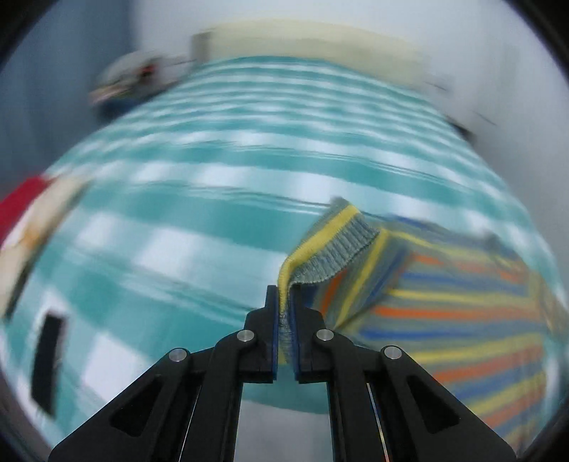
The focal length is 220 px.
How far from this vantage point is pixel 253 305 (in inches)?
8.47

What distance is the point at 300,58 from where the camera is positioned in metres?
1.060

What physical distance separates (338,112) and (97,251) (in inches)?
33.30

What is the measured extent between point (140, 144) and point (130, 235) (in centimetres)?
38.4

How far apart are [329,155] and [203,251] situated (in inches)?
12.50

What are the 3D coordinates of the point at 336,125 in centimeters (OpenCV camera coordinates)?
(16.6, -33.9, 59.4)

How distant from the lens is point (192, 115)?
0.656m

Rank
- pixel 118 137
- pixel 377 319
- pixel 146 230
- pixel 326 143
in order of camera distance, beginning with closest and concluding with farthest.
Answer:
pixel 377 319, pixel 146 230, pixel 326 143, pixel 118 137

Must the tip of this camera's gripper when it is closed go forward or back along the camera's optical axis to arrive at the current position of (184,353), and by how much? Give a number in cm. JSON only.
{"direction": "back", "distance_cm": 6.8}

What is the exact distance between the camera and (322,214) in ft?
1.010

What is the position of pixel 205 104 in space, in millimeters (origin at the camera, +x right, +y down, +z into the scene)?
(-331, -567, 777)

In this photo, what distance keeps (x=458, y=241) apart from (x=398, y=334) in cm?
21.8

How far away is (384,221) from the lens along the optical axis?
30.1cm

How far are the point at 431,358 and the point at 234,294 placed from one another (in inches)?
9.00

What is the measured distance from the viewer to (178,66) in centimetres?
132.8

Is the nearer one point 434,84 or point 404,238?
point 404,238

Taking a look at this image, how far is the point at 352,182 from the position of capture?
0.363m

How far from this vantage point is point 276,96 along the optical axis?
2.735 ft

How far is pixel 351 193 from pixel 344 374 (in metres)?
0.321

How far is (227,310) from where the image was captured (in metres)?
0.208

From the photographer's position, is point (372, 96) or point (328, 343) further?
point (372, 96)

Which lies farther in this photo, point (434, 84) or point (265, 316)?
point (434, 84)

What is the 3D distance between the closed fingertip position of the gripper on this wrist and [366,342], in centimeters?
12.1

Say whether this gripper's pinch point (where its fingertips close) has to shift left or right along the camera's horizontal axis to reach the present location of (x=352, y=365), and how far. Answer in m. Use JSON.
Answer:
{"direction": "right", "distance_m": 0.022}

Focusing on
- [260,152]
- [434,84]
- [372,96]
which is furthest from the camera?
[434,84]

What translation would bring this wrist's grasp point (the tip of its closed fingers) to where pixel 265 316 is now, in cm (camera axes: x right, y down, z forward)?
(-0.7, -0.1, -4.3)

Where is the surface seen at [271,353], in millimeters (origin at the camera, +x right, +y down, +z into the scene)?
(-4, 41, 69)
